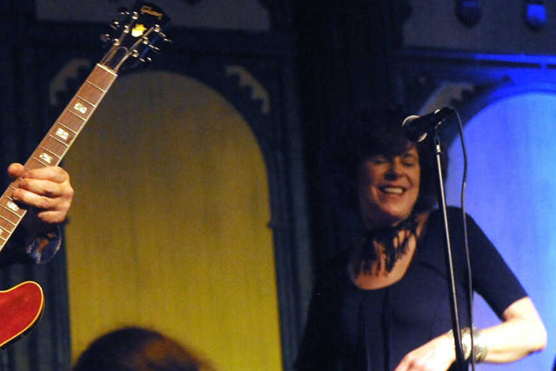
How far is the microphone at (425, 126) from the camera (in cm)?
645.7
